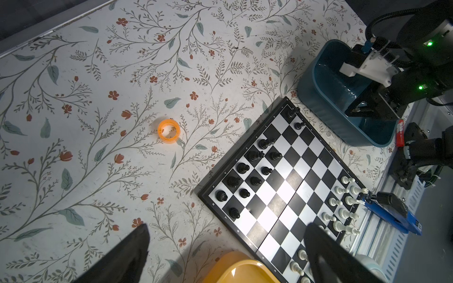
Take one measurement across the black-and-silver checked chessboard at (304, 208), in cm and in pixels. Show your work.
Actual span ≈ 27.9 cm
Edge pixels: (240, 148), (339, 242)
Span in pixels = √((339 − 240)² + (242 − 148)²) = 137 px
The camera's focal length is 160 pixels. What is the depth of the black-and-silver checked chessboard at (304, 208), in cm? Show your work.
Depth = focal length × actual span / span in pixels = 160 × 27.9 / 137 = 32.6 cm
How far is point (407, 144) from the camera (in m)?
0.452
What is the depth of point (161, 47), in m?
0.327
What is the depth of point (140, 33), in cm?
32.0
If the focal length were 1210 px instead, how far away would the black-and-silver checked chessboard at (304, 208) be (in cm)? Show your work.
Depth = focal length × actual span / span in pixels = 1210 × 27.9 / 137 = 246.4 cm
